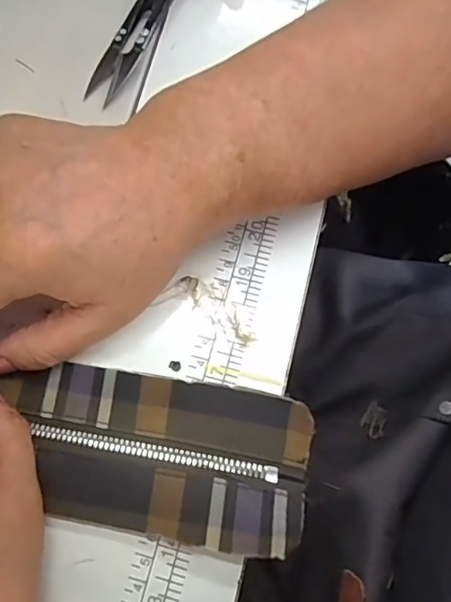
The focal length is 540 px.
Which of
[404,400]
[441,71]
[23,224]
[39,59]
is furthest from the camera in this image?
[404,400]

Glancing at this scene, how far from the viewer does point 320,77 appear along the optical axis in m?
0.241

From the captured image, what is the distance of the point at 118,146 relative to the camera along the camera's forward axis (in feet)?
0.730

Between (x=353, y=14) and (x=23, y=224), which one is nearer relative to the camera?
(x=23, y=224)

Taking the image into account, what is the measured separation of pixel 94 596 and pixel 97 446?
6.1 centimetres

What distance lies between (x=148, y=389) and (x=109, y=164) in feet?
0.313

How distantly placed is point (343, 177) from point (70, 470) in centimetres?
17.7

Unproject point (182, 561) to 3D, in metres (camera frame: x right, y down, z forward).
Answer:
(-0.018, 0.110, 0.219)

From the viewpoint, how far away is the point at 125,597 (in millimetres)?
212

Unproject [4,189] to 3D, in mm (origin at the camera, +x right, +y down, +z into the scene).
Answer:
(-82, -41, 198)

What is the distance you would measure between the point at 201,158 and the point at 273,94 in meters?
0.041

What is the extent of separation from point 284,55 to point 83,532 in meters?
0.222

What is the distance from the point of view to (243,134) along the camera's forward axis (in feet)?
0.749

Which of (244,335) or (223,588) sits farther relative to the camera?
(244,335)

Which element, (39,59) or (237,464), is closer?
(237,464)

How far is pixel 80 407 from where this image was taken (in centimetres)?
23.5

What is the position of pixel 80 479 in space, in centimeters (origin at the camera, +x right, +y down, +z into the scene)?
(-6.3, 7.8, 22.5)

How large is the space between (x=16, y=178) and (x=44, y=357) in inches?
2.97

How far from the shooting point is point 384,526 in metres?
0.296

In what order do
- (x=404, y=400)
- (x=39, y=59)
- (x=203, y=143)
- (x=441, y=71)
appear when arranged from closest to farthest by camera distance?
(x=203, y=143) < (x=441, y=71) < (x=39, y=59) < (x=404, y=400)

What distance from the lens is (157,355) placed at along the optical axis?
0.815 feet

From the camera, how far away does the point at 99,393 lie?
23.7cm

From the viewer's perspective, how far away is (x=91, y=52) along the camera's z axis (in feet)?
0.997
